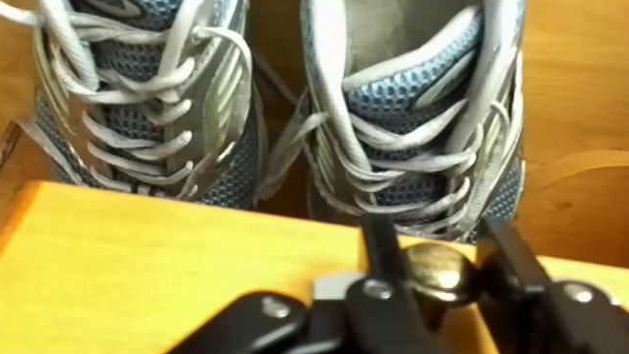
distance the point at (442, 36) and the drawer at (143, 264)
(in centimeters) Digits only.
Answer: 12.7
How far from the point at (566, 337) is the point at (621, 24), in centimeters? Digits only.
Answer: 27.5
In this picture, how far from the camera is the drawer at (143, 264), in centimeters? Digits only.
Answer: 16.9
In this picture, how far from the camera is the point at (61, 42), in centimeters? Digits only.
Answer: 22.2
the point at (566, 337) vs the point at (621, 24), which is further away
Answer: point at (621, 24)
